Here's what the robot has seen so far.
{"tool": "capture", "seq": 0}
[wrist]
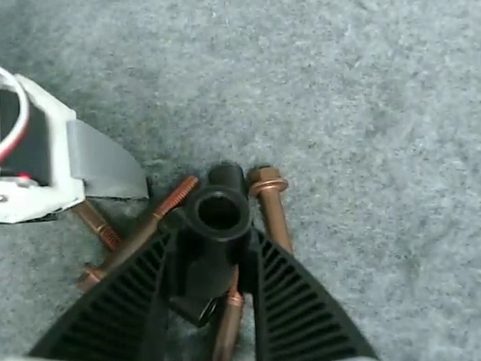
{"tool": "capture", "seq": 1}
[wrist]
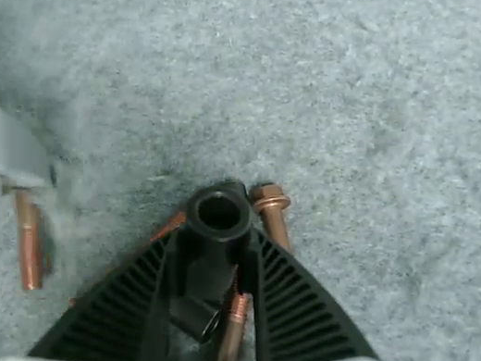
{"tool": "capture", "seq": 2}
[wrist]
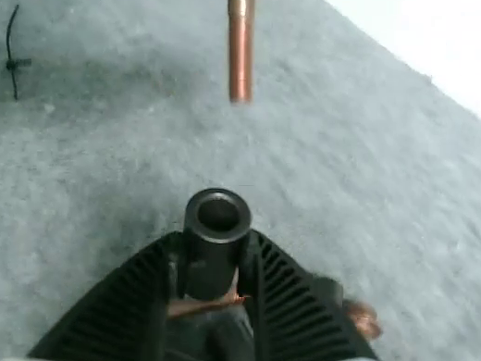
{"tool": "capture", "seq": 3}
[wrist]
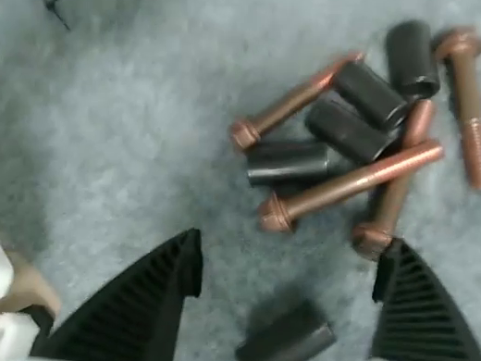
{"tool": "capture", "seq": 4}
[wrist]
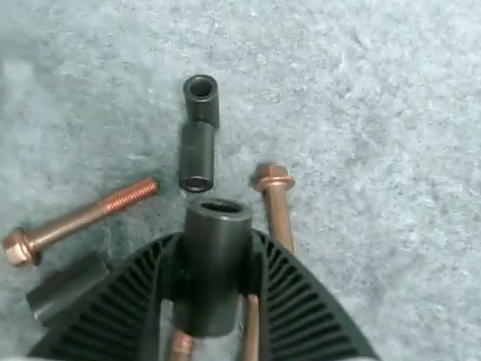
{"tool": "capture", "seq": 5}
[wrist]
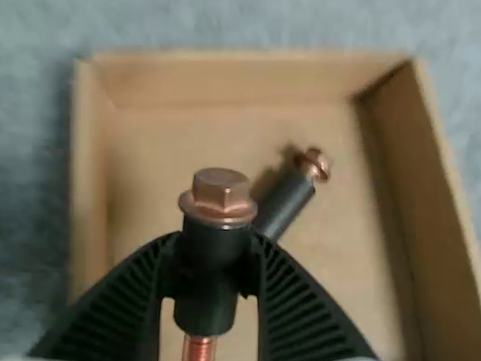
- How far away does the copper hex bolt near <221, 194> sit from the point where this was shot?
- About 10.4 centimeters
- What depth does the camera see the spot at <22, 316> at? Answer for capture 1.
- About 20.1 centimeters
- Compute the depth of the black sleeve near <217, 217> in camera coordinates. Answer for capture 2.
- About 12.8 centimeters
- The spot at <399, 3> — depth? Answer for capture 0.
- About 25.5 centimeters
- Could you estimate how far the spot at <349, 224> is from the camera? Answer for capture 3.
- About 17.1 centimeters
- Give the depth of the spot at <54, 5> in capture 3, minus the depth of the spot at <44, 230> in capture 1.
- 5.5 centimeters
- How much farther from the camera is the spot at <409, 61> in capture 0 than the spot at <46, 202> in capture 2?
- 3.8 centimeters
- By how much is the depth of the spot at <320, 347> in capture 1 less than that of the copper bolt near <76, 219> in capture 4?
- 11.0 centimeters
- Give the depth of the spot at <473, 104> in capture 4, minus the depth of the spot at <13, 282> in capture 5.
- 6.5 centimeters
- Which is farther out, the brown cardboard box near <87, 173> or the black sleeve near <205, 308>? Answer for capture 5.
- The brown cardboard box
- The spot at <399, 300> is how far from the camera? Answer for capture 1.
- About 18.8 centimeters
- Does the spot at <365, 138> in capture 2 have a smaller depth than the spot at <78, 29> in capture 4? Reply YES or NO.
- NO
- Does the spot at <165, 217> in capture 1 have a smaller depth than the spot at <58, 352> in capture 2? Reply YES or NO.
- NO
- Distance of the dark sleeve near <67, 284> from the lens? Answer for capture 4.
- About 17.8 centimeters
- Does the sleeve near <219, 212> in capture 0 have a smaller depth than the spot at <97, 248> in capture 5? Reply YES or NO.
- YES
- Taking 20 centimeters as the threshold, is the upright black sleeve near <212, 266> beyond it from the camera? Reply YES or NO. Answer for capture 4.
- NO
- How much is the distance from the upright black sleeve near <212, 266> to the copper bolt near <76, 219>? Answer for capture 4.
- About 10.3 centimeters
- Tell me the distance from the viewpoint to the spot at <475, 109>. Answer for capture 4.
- About 24.8 centimeters
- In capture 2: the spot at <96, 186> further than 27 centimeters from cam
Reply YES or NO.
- NO
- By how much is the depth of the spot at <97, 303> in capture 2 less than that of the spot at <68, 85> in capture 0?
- 16.0 centimeters
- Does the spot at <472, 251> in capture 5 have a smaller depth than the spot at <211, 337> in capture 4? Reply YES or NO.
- NO
